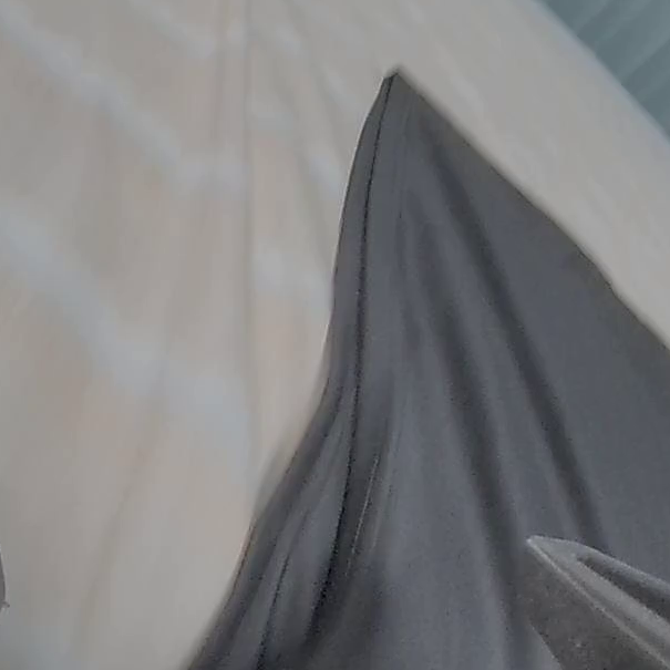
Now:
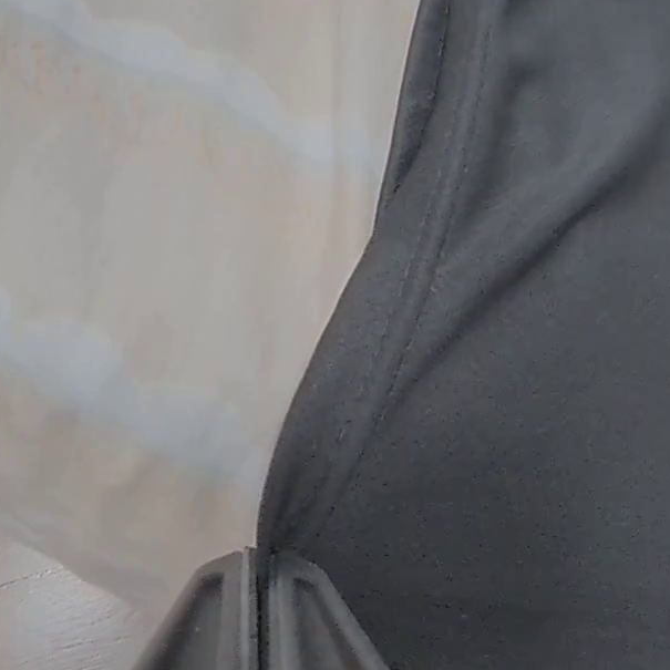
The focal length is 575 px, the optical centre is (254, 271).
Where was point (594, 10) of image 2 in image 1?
[437, 451]
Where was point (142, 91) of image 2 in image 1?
out of view
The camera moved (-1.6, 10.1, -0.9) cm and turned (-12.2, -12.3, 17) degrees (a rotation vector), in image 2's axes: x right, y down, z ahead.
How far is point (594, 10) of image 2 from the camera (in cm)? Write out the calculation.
Same point in image 1: (437, 451)
Lens distortion: too large to triangulate
Depth ≈ 19.7 cm
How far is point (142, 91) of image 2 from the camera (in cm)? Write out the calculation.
Same point in image 1: out of view, so can't triangulate
Depth ≈ 13.5 cm
